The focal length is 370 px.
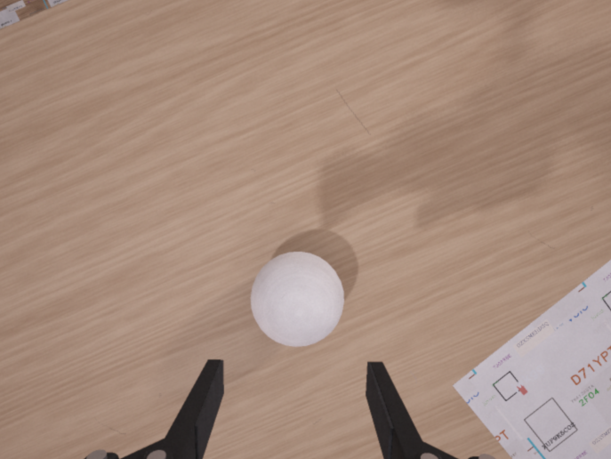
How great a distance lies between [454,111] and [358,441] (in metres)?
0.284

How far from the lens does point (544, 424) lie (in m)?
0.328

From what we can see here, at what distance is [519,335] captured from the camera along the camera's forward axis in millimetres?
318

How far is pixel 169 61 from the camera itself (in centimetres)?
27.9

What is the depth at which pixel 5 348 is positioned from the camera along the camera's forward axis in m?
0.294

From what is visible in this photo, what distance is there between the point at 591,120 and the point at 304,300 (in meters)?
0.274

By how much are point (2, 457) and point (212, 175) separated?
0.944ft

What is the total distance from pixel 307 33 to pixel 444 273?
21.8cm

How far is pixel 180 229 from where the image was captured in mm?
293

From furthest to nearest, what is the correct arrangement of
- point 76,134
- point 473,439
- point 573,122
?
point 473,439, point 573,122, point 76,134

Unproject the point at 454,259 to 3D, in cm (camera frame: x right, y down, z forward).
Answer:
(12.2, 2.4, 30.8)

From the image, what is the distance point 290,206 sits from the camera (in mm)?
296

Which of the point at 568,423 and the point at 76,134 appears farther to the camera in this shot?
the point at 568,423

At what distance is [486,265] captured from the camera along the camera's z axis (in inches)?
12.22

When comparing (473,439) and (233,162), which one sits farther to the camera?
(473,439)

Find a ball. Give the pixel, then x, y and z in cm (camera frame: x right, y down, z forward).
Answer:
[297,299], at (-0.5, 4.4, 23.6)

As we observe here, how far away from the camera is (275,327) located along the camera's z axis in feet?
0.797

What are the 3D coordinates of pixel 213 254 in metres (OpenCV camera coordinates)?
(-0.074, 0.020, 0.296)
